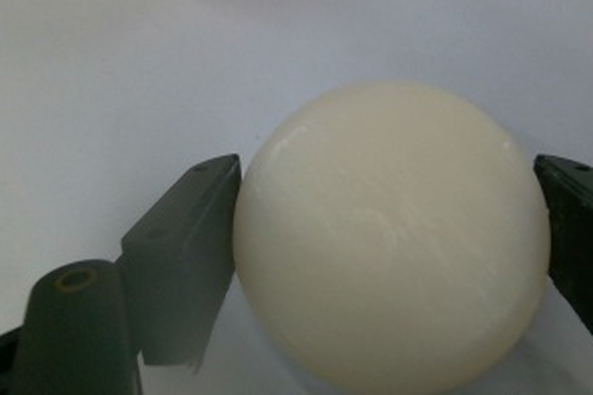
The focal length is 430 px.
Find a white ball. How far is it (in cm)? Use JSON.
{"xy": [392, 222], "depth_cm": 7.3}
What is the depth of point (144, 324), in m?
0.065
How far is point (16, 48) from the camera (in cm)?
15.2
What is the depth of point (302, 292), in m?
0.071
